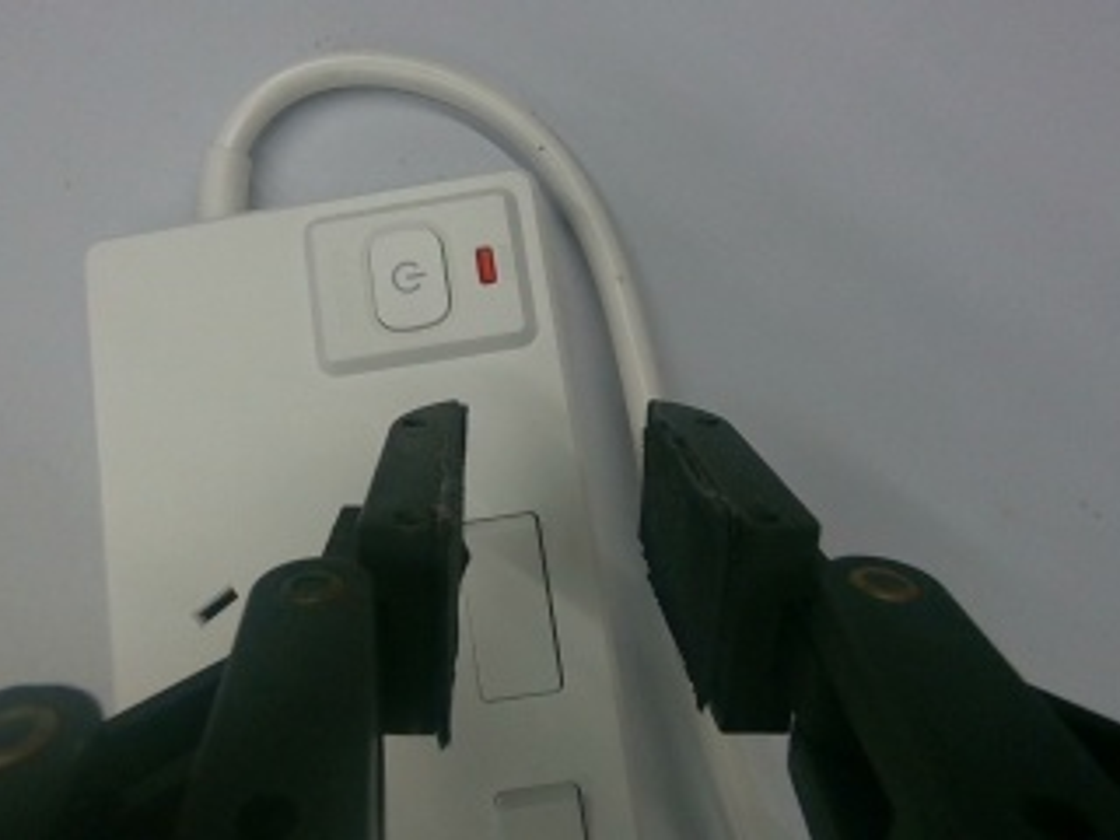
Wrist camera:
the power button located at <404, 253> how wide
0.013 meters

